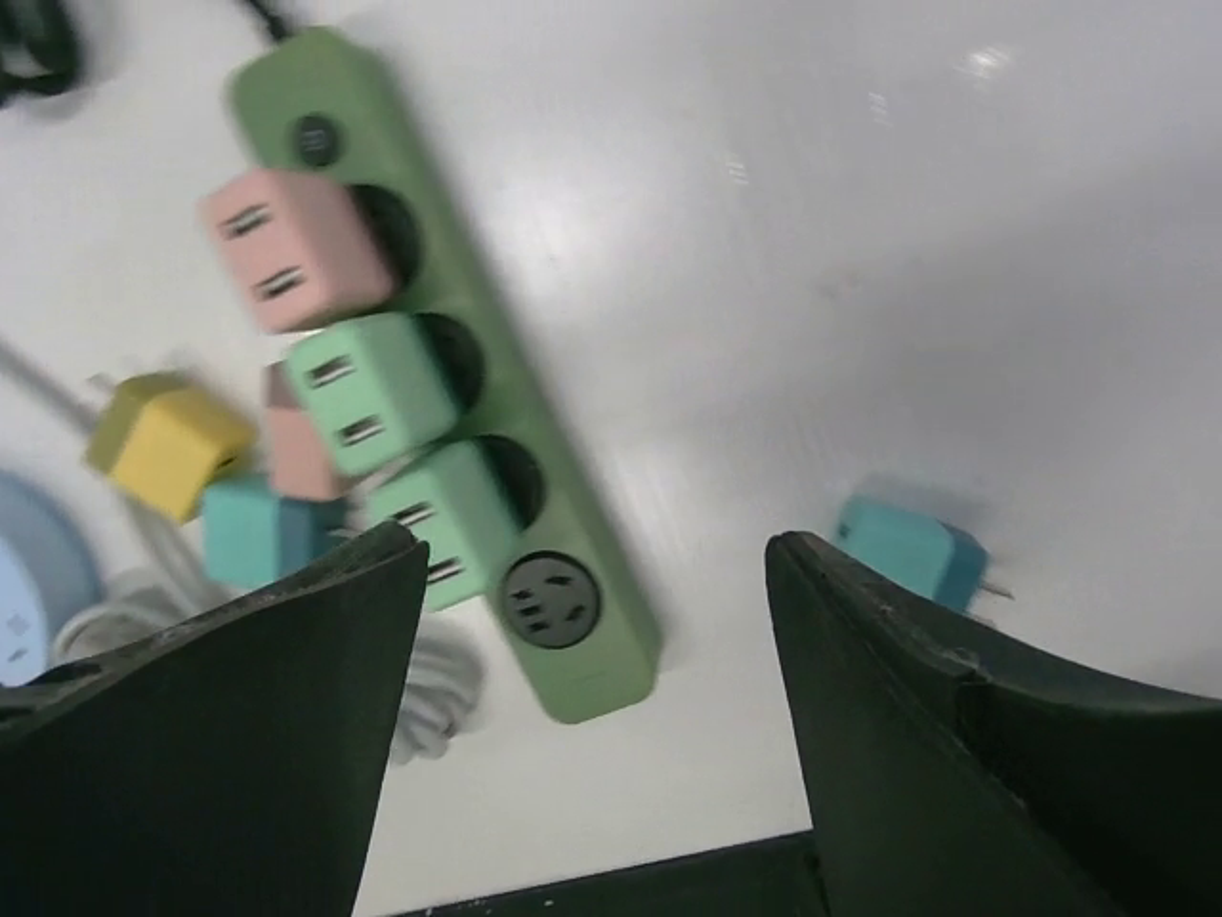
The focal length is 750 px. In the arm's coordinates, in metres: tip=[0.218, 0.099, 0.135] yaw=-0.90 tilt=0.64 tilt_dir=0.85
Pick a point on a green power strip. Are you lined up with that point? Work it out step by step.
Green power strip: pixel (608, 660)
Going straight down, the gripper lands at: (645, 421)
Gap right in the image ~ -0.010 m
Gap up in the image ~ -0.080 m
Image right, in the arm's axes = (cos(yaw), sin(yaw)) = (cos(-0.90), sin(-0.90)) = (0.622, -0.783)
Image up, in the arm's axes = (-sin(yaw), cos(yaw)) = (0.783, 0.622)
Move = gap right * image right + gap up * image up = -0.010 * (0.622, -0.783) + (-0.080) * (0.783, 0.622) = (-0.069, -0.042) m
New position = tip + move = (0.218, 0.099) + (-0.069, -0.042) = (0.149, 0.057) m
Distance to move = sqrt((-0.069)**2 + (-0.042)**2) = 0.081 m
Lined up (within 0.02 m)? 0.081 >= 0.02, so no
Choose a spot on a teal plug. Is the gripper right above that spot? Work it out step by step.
Teal plug: pixel (913, 551)
Going straight down, the gripper lands at: (645, 421)
Gap right in the image ~ 0.091 m
Gap up in the image ~ -0.036 m
Image right, in the arm's axes = (cos(yaw), sin(yaw)) = (cos(-0.90), sin(-0.90)) = (0.622, -0.783)
Image up, in the arm's axes = (-sin(yaw), cos(yaw)) = (0.783, 0.622)
Move = gap right * image right + gap up * image up = 0.091 * (0.622, -0.783) + (-0.036) * (0.783, 0.622) = (0.028, -0.094) m
New position = tip + move = (0.218, 0.099) + (0.028, -0.094) = (0.246, 0.005) m
Distance to move = sqrt(0.028**2 + (-0.094)**2) = 0.098 m
Lined up (within 0.02 m)? 0.098 >= 0.02, so no
